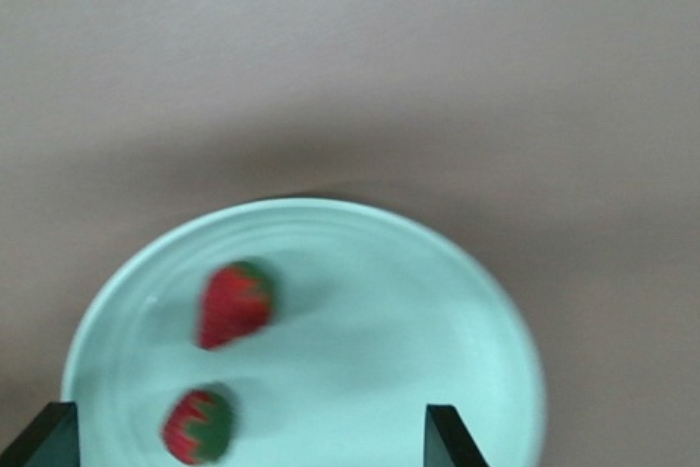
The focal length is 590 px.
From this photo, how wide is the strawberry? [mm] -> Approx. 28 mm.
What's the depth of the mint plate in this frame? [mm] -> Approx. 245 mm.
Could you estimate how far the strawberry is from the camera? [mm] -> Approx. 233 mm.
Tell me how far it is between the mint plate at (467,310) and the strawberry at (235,303). [mm] -> Approx. 97 mm.
